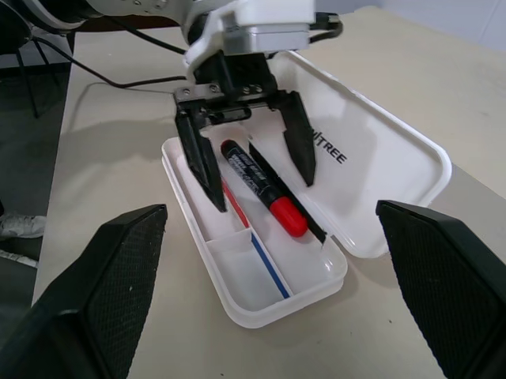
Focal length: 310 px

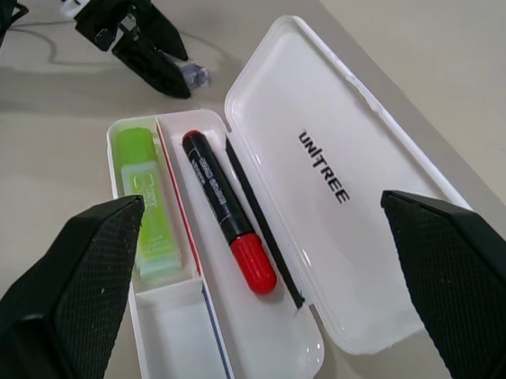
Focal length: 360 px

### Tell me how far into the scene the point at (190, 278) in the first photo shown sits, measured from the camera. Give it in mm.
It's about 214 mm away.

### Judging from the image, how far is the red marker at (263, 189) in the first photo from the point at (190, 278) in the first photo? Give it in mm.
roughly 89 mm

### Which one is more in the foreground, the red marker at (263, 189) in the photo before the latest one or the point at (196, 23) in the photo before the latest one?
the point at (196, 23) in the photo before the latest one

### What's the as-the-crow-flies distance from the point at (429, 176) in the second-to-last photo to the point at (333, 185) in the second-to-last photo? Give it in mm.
Just about 68 mm.

